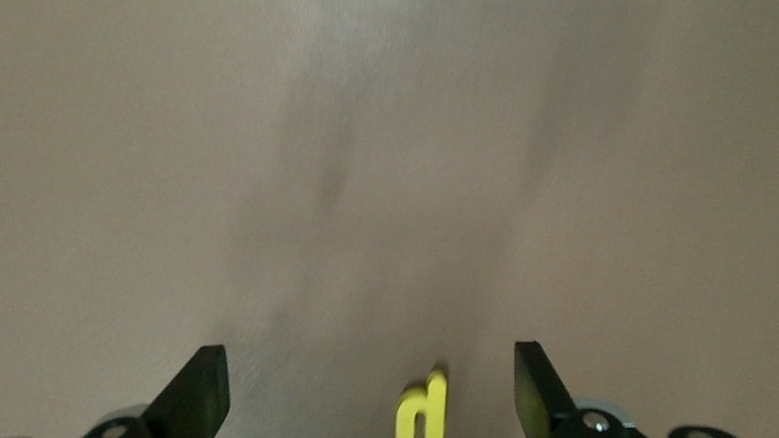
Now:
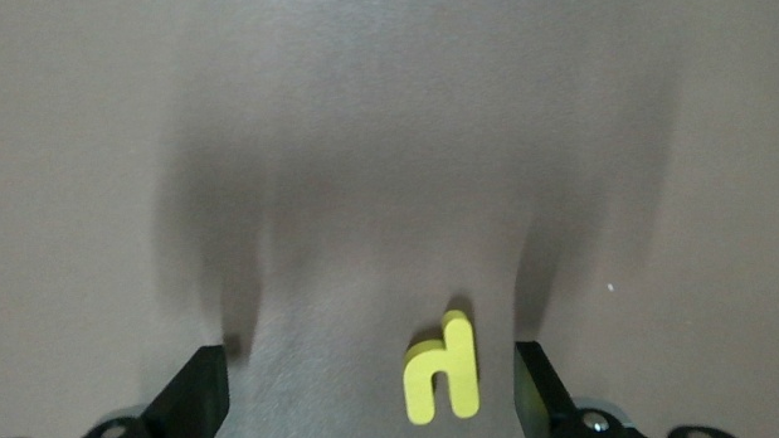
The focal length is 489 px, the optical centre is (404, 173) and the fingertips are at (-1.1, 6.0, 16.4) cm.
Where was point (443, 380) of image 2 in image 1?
[422, 419]
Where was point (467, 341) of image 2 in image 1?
[442, 394]
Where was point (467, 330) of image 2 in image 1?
[443, 385]
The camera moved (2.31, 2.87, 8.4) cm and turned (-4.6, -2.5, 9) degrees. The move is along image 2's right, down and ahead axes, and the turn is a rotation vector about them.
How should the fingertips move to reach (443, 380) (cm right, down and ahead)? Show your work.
In image 1: (422, 419)
Lens distortion: small
Without the rotation = (422, 419) rotated by (4.6, 2.5, -9) degrees = (476, 365)
Disparity in x = 476 - 443 = 33 px
Pixels from centre = 476 - 404 = 72 px
Depth = (focal length * move right - pixels from centre * move ahead) / disparity = (489 * 2.31 - 72 * 8.4) / 33 = (1129.59 - 604.8) / 33 = 524.79 / 33 = 15.9 cm
Right of the camera = (x - centre x) * depth / focal length = (443 - 404) * 15.9 / 489 = 1.3 cm
Down from the camera = (y - centre y) * depth / focal length = (380 - 173) * 15.9 / 489 = 6.7 cm
Offset = (right, down, depth) - fingertips = (1.3, 6.7, 15.9) - (-1.1, 6.0, 16.4) = (2.4, 0.7, -0.5) cm
Between the fingers? maybe
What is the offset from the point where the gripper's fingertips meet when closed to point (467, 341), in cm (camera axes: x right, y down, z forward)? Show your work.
In image 1: (442, 394)
Lens distortion: small
Without the rotation = (442, 394) rotated by (4.6, 2.5, -9) degrees = (492, 340)
Disparity in x = 492 - 467 = 25 px
Pixels from centre = 492 - 404 = 88 px
Depth = (focal length * move right - pixels from centre * move ahead) / disparity = (489 * 2.31 - 88 * 8.4) / 25 = (1129.59 - 739.2) / 25 = 390.39 / 25 = 15.6 cm
Right of the camera = (x - centre x) * depth / focal length = (467 - 404) * 15.6 / 489 = 2.0 cm
Down from the camera = (y - centre y) * depth / focal length = (341 - 173) * 15.6 / 489 = 5.4 cm
Offset = (right, down, depth) - fingertips = (2.0, 5.4, 15.6) - (-1.1, 6.0, 16.4) = (3.1, -0.6, -0.8) cm
Between the fingers? maybe
